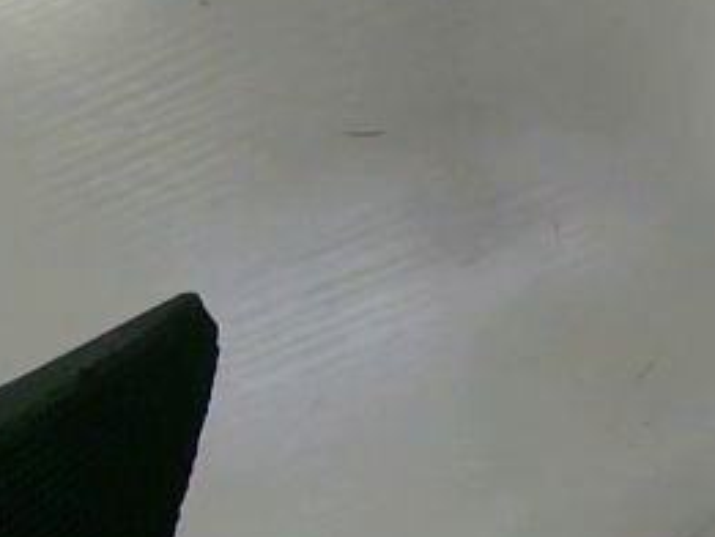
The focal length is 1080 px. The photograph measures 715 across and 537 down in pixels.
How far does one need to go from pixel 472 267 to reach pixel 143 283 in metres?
0.098

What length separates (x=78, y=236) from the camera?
32.4cm

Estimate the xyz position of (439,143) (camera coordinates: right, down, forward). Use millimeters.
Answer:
(25, -37, 322)

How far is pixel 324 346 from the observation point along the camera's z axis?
0.345m

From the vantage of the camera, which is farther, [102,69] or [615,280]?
[615,280]

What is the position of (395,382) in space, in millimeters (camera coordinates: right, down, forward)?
(13, 36, 351)

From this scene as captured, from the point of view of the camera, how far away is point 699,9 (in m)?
0.312

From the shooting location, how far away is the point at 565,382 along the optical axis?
1.172ft

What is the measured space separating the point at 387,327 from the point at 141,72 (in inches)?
4.19

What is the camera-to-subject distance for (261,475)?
14.16 inches

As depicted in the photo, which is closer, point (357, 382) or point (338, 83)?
point (338, 83)

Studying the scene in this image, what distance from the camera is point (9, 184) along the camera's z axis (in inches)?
12.48

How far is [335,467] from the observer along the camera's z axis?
361 millimetres

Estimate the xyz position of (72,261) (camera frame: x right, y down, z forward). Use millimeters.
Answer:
(-80, -3, 327)

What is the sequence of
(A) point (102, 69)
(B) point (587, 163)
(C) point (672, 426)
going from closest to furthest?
(A) point (102, 69) → (B) point (587, 163) → (C) point (672, 426)

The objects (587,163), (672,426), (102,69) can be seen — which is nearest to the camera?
(102,69)

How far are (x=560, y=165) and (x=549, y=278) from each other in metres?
0.038

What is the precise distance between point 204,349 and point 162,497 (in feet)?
0.075

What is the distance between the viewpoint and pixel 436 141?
0.322 meters

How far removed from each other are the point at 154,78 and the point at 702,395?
20.8cm

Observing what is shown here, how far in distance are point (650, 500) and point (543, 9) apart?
0.592 ft

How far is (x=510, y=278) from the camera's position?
0.341 meters
